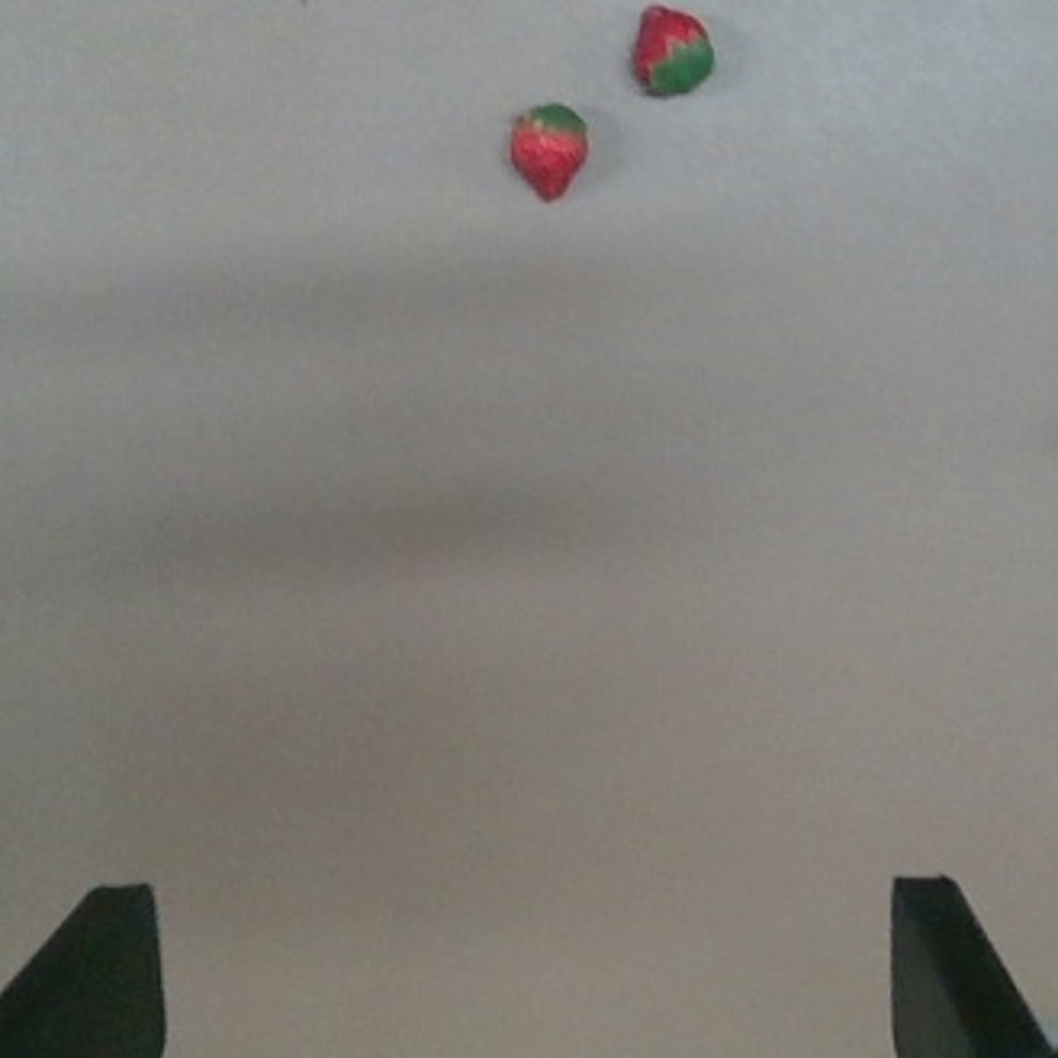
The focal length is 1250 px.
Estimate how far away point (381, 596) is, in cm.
58.0
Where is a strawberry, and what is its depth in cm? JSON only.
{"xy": [676, 56], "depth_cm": 49.0}
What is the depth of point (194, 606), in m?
0.586
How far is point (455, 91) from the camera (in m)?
0.524
